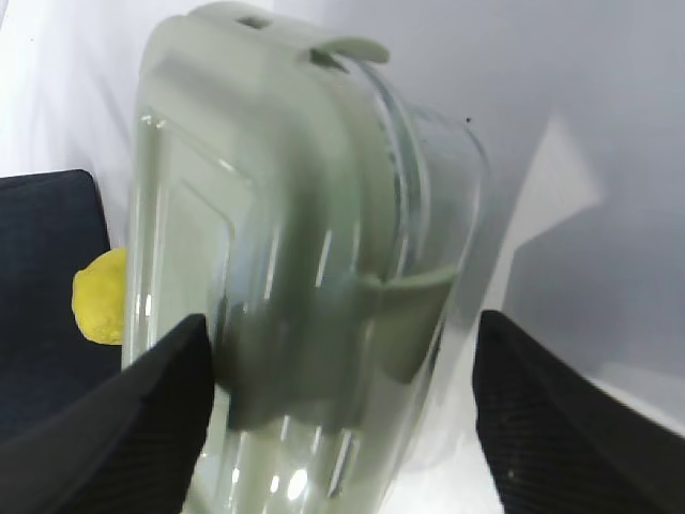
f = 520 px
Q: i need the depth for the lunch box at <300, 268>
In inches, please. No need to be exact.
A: Looks like 4in.
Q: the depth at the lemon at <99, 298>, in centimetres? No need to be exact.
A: Close to 27cm.
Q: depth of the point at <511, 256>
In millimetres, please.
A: Approximately 126mm.
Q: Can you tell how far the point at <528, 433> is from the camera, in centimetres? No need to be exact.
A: Looks like 9cm.
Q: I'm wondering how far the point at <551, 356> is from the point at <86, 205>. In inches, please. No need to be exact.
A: Roughly 14in.
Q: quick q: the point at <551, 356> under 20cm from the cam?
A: yep
